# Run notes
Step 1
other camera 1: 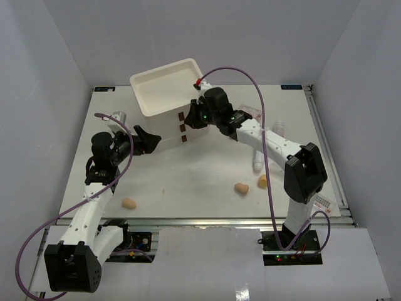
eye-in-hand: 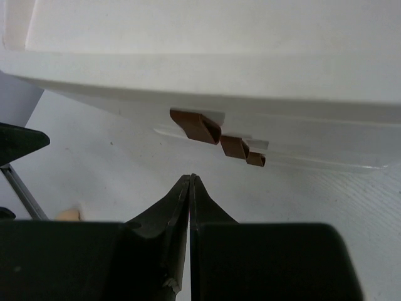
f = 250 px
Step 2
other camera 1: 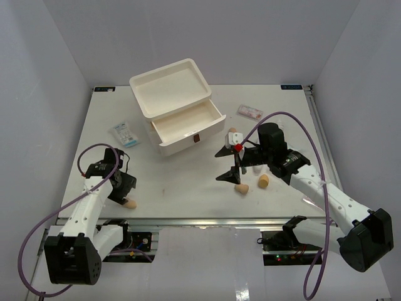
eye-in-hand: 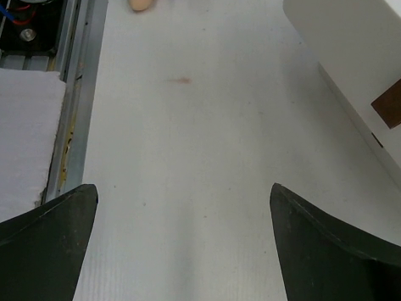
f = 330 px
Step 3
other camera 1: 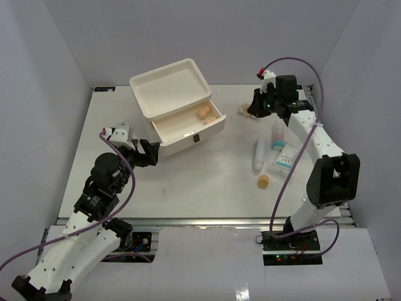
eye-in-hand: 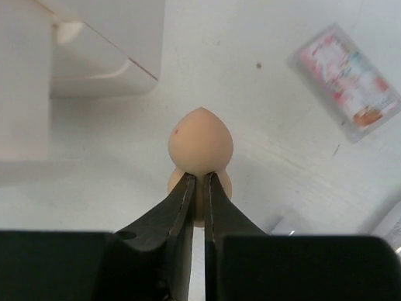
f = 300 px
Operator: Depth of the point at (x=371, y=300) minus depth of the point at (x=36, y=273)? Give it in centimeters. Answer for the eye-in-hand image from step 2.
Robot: approximately -2.8 centimeters
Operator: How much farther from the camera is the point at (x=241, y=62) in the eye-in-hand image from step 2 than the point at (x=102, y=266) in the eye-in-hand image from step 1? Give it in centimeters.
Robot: 40.3 centimeters
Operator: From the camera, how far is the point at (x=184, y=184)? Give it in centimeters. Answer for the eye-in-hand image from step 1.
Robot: approximately 12.6 centimeters
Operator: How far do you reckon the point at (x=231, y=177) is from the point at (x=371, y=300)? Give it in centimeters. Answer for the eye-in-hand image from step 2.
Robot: approximately 30.5 centimeters
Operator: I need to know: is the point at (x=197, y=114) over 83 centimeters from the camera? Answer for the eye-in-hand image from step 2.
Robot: nope
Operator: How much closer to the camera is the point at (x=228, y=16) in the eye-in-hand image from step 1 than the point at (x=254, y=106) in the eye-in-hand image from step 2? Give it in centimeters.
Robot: 30.8 centimeters
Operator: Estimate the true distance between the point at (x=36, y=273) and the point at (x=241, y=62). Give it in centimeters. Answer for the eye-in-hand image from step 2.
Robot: approximately 38.4 centimeters
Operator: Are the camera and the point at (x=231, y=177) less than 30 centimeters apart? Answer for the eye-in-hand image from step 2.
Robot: nope
